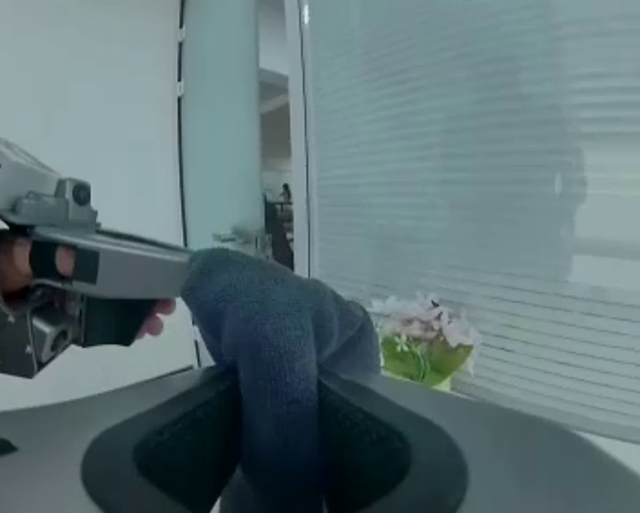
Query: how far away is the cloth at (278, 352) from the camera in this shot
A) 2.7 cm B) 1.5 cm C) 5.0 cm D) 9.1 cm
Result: D) 9.1 cm
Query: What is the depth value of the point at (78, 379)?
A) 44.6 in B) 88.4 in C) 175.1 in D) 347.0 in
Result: A) 44.6 in
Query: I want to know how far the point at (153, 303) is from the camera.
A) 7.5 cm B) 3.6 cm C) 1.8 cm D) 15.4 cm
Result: D) 15.4 cm
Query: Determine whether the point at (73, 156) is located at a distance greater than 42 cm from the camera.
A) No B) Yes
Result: B) Yes
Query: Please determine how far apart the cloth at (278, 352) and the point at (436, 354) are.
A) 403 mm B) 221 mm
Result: A) 403 mm
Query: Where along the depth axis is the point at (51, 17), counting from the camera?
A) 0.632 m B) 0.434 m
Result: A) 0.632 m
